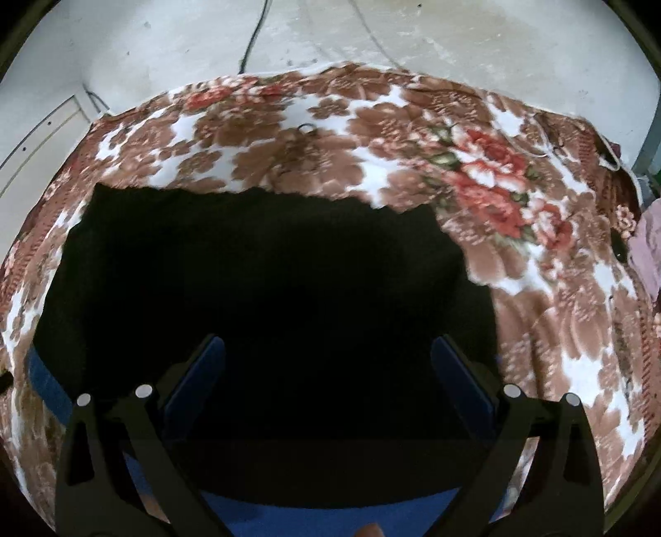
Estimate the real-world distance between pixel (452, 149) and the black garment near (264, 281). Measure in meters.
0.397

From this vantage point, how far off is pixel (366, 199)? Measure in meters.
0.329

